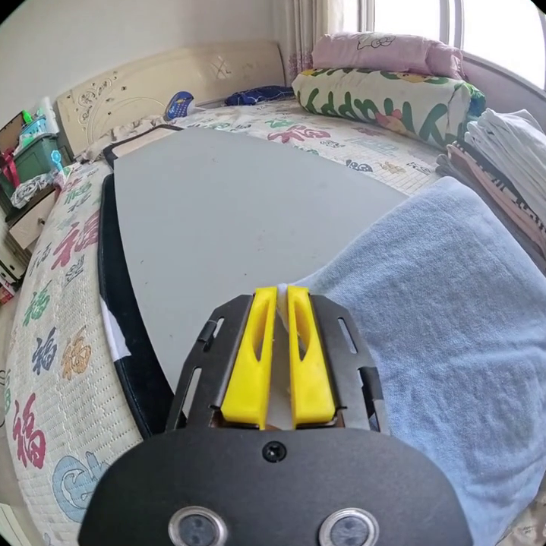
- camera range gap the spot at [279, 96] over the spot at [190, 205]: 39.9 in
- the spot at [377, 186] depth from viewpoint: 13.6 in
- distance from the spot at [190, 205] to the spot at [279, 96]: 64.6 in
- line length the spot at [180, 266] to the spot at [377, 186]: 13.9 in
